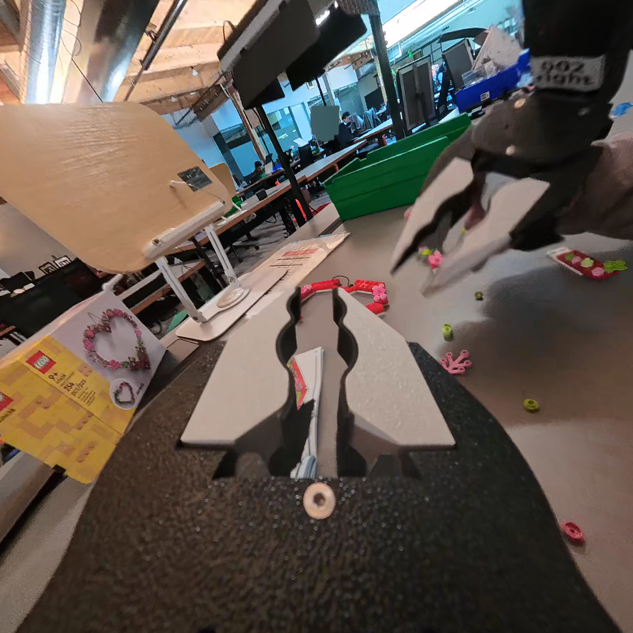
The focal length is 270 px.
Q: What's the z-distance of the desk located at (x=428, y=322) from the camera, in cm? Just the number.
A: 27.3
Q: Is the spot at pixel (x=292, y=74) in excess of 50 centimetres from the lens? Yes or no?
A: Yes.
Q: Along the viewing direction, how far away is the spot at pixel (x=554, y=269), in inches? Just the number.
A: 10.2
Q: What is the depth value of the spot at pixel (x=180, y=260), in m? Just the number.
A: 2.270
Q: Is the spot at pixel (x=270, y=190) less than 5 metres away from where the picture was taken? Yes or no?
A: Yes.
